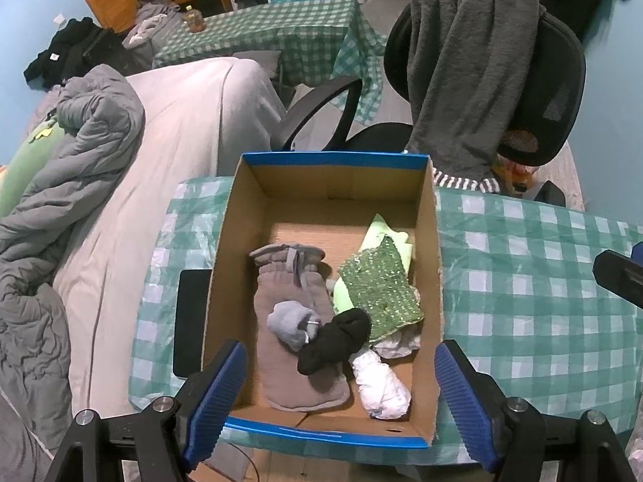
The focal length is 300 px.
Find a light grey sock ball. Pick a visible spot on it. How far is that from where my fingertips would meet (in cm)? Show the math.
Where the fingertips would meet: at (339, 341), depth ~ 13.1 cm
Light grey sock ball: at (289, 322), depth ~ 29.8 cm
Forward = object depth - fingertip depth = 29.8 - 13.1 = 16.7 cm
Right of the fingertips ~ -5.1 cm
Down from the fingertips ~ 2.5 cm
Total distance = sqrt(forward**2 + right**2 + down**2) = sqrt(16.7**2 + (-5.1)**2 + 2.5**2) = 17.6 cm
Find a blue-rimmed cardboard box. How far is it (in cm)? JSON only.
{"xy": [336, 160], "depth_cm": 33.5}
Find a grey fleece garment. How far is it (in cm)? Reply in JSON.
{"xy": [463, 75], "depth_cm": 51.2}
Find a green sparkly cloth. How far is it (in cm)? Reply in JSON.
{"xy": [380, 287], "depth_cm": 33.1}
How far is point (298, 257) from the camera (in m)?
0.348
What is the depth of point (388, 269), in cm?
33.1
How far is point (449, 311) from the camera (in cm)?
37.3
